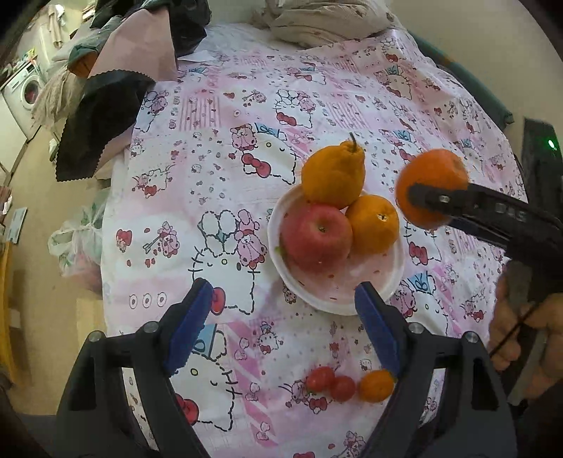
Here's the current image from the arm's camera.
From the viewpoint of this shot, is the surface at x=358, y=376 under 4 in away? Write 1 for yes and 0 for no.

0

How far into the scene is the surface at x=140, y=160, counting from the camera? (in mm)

~300 mm

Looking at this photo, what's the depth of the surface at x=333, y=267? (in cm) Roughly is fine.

~24 cm

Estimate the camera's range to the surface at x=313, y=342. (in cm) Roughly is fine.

~23 cm

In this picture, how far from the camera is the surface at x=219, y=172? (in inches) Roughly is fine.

~12 in

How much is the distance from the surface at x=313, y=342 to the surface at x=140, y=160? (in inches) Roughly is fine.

~15 in

